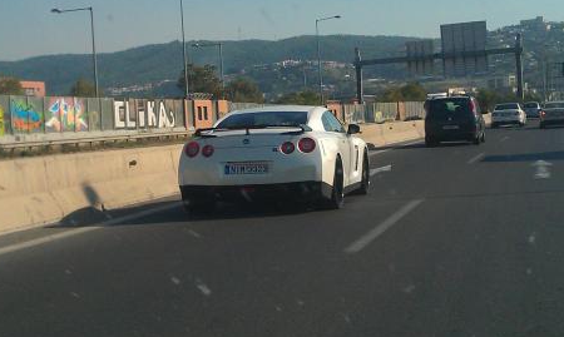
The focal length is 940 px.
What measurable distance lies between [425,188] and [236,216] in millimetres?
4695

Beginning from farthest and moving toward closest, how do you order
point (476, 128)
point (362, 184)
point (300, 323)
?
point (476, 128) > point (362, 184) > point (300, 323)

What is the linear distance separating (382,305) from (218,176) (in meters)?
5.48

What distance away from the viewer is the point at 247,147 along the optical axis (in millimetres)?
12077

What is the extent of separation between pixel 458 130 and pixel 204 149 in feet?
74.2

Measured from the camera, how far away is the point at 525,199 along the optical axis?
13.8 meters

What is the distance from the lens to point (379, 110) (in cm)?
6826

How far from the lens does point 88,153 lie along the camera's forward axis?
1395 cm

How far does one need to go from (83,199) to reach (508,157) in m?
14.4

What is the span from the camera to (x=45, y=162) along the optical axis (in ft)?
41.4

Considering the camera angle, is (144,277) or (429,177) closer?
(144,277)

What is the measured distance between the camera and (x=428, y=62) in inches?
2781

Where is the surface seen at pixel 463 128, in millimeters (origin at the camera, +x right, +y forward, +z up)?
(6437, 33512, 1427)

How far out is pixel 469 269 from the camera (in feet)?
26.9

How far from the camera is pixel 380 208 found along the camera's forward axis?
13.3 m

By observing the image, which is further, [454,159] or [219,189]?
[454,159]

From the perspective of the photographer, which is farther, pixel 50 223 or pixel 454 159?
pixel 454 159

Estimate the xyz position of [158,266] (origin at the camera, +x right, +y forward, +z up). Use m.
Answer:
(-1.17, 8.87, -0.92)

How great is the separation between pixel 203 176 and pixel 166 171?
15.6 ft

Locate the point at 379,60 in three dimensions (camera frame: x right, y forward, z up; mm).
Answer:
(7797, 75448, 8654)

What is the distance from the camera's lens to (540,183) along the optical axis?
16.4 meters

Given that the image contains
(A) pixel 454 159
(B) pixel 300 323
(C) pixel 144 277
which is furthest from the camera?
(A) pixel 454 159

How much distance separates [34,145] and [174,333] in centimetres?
3902
